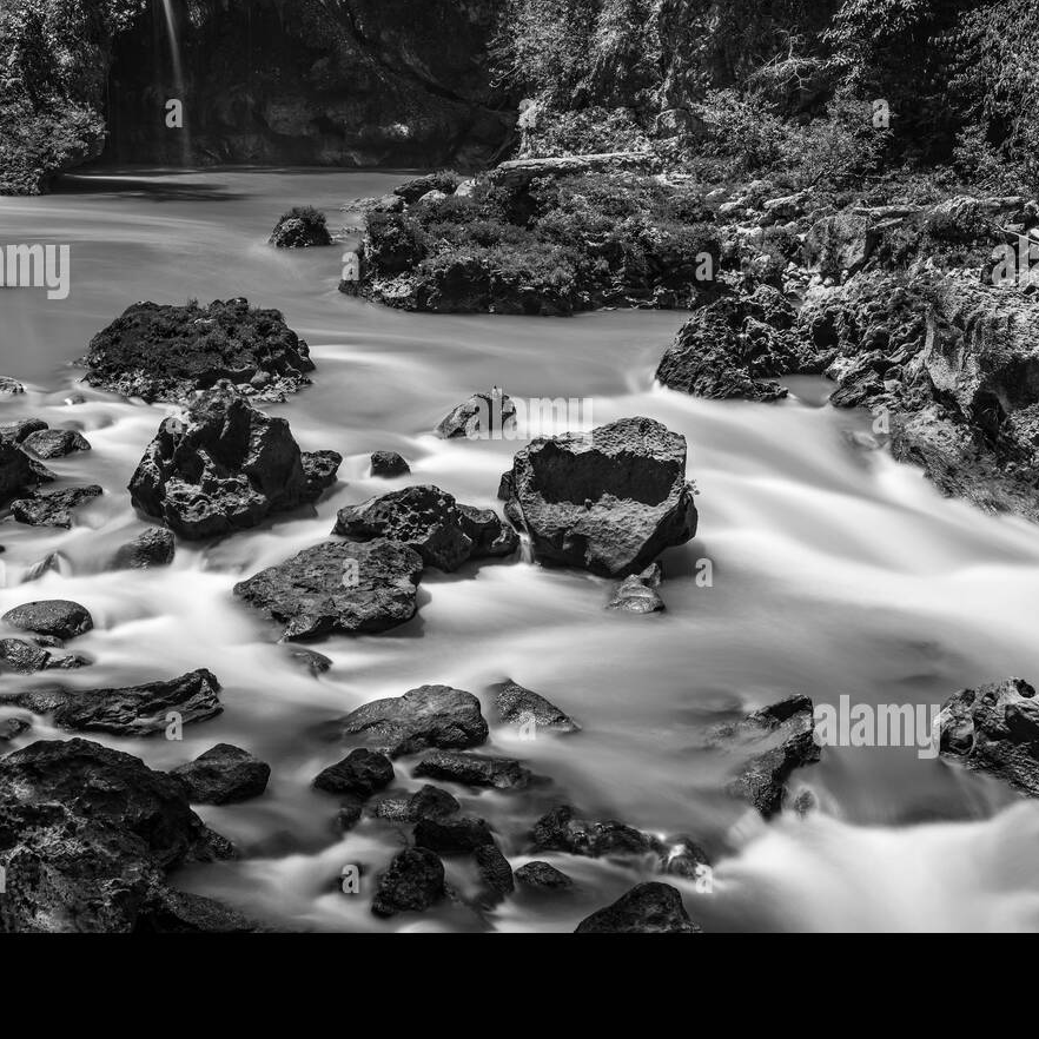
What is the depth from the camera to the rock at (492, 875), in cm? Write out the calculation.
Edge pixels: (488, 842), (501, 901)
True size across the line of sight ≈ 23.8 cm
Size in pixels = √((501 - 488)² + (901 - 842)²) = 60 px
Focal length ≈ 1400 px
Depth = focal length × true size / size in pixels = 1400 × 23.8 / 60 = 555.3 cm
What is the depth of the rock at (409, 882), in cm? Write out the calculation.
Edge pixels: (374, 892), (447, 892)
True size across the line of sight ≈ 27.9 cm
Size in pixels = 447 - 374 = 73 px
Depth = focal length × true size / size in pixels = 1400 × 27.9 / 73 = 535.1 cm
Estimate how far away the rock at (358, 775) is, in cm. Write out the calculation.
Edge pixels: (324, 792), (384, 753)
True size across the line of sight ≈ 32.1 cm
Size in pixels = √((384 - 324)² + (792 - 753)²) = 72 px
Depth = focal length × true size / size in pixels = 1400 × 32.1 / 72 = 624.2 cm
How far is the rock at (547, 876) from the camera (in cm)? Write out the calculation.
Edge pixels: (514, 871), (573, 883)
True size across the line of sight ≈ 23.9 cm
Size in pixels = √((573 - 514)² + (883 - 871)²) = 60 px
Depth = focal length × true size / size in pixels = 1400 × 23.9 / 60 = 557.7 cm
